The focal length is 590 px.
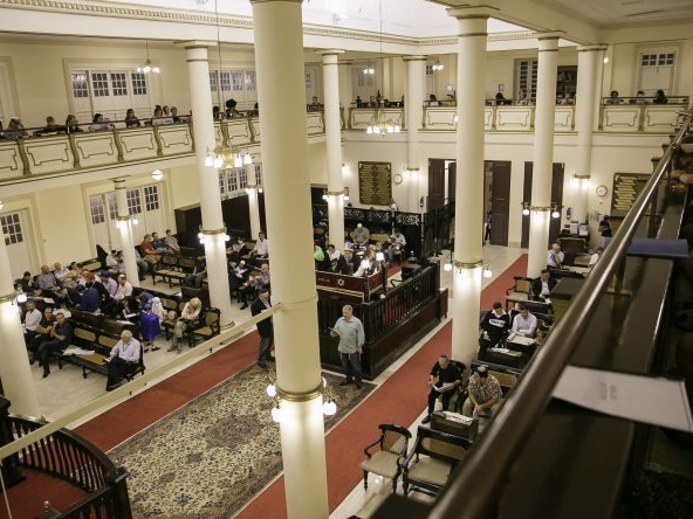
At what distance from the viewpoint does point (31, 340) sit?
13.5m

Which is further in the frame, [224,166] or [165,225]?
[165,225]

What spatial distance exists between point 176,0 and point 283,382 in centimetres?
888

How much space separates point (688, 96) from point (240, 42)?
14.6 metres

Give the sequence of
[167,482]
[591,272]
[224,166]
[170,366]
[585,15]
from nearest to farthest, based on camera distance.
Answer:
[591,272] → [170,366] → [167,482] → [224,166] → [585,15]

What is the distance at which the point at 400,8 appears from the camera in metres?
19.1

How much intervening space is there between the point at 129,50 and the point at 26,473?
49.6ft

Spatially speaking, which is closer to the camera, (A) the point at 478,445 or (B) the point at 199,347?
(A) the point at 478,445

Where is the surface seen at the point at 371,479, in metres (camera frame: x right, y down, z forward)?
(0.37, 3.26, 8.78)

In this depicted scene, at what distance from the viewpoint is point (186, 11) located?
12036 millimetres

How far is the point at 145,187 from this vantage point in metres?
20.9

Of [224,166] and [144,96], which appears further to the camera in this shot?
[144,96]

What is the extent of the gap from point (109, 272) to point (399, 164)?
1153 cm

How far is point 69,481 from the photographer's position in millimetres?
8202

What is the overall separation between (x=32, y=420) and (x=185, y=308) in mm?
5706

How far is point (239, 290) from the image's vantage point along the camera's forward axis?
16.5m

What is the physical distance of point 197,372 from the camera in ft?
41.3

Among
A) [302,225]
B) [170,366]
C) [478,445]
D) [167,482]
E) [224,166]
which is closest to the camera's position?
[478,445]

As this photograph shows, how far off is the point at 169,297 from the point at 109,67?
8751mm

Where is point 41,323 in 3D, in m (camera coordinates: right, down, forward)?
(-7.09, 1.48, 13.64)

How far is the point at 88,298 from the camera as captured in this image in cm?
1420

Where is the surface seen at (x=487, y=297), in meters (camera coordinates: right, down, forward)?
(3.92, 1.06, 16.60)

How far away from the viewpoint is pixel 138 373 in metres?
12.0
